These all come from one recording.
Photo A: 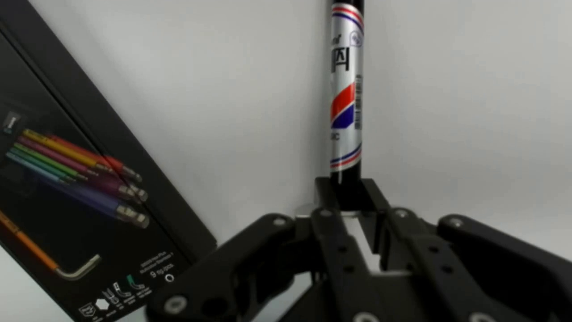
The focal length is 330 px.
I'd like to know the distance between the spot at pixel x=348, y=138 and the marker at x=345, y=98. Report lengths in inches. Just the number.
0.8
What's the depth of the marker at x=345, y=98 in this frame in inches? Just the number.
6.4
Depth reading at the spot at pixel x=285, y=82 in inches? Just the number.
7.3
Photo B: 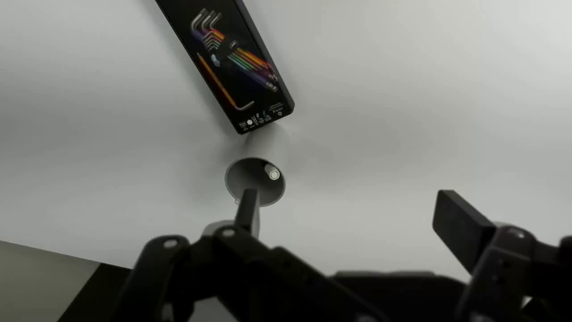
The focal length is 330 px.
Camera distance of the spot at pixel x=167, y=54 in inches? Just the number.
19.7
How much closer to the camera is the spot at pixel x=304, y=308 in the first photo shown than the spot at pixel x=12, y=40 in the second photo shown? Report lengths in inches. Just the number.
17.0
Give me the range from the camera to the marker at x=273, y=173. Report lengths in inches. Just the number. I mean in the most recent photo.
17.1
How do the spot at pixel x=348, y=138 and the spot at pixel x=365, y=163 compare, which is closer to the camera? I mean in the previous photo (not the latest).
spot at pixel x=348, y=138
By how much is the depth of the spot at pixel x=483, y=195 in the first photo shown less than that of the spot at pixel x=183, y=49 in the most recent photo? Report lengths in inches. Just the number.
11.7
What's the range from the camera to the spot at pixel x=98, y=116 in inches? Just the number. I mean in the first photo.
7.1
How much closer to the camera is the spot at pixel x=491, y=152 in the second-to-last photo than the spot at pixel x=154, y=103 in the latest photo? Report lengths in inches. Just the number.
14.0
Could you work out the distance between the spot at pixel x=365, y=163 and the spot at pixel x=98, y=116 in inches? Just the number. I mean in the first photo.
6.0
